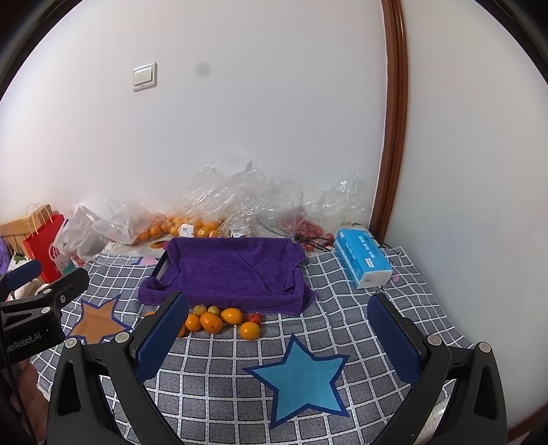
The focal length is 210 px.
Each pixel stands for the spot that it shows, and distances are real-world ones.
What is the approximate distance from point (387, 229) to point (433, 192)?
272mm

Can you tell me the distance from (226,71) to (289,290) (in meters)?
0.60

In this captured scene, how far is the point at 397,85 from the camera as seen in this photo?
1.590ft

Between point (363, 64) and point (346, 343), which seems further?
point (363, 64)

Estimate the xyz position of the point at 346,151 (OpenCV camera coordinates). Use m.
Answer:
(0.229, -0.232, 0.627)

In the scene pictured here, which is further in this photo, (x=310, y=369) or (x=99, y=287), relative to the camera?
(x=99, y=287)

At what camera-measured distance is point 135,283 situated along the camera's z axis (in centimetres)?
41.9

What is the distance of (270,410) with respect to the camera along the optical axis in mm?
211

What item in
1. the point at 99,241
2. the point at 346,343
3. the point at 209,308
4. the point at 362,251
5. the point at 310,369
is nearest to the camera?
the point at 310,369

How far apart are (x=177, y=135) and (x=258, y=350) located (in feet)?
1.99

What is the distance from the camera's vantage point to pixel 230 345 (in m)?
0.31

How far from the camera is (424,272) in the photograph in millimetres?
487

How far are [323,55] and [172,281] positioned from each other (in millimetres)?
740

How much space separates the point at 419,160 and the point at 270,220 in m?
0.47

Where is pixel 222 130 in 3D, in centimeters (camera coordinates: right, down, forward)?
(-15.3, -27.4, 57.2)

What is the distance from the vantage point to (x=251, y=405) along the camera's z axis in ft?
0.71

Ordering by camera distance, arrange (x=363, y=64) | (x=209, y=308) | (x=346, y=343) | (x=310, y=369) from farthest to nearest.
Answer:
(x=363, y=64) → (x=209, y=308) → (x=346, y=343) → (x=310, y=369)

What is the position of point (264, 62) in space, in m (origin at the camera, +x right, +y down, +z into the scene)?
(-0.030, -0.463, 0.483)

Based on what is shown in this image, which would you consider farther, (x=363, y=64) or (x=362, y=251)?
(x=363, y=64)

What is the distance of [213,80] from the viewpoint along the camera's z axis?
19.56 inches

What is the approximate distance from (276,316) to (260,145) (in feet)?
1.55

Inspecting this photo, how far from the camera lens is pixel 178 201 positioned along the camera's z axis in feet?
1.93

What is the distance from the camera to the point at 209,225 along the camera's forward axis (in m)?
0.61
